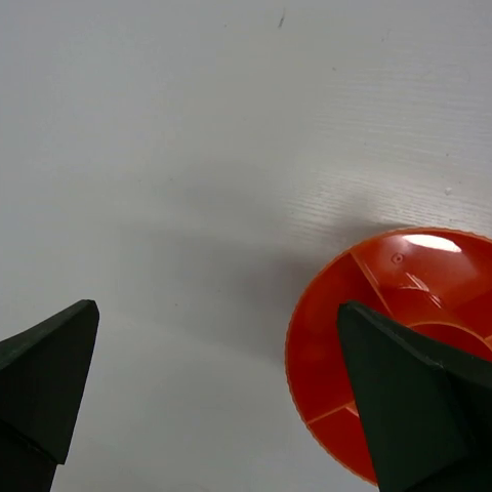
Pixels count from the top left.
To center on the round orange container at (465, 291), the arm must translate right.
